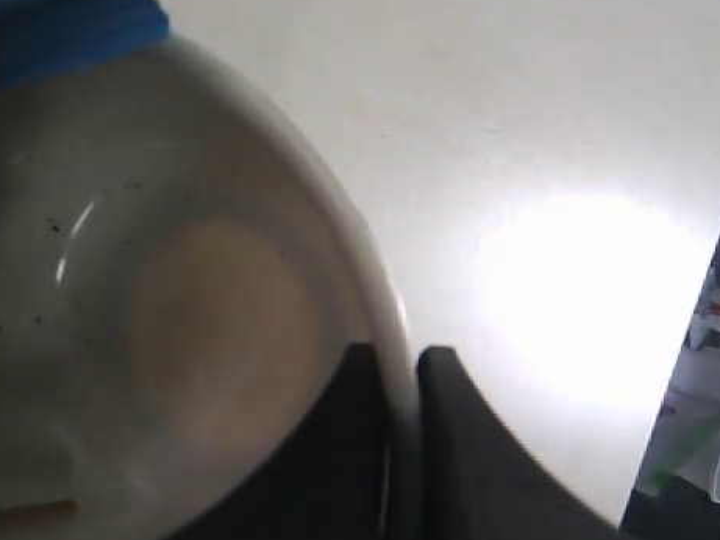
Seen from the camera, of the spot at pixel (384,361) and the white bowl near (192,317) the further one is the white bowl near (192,317).
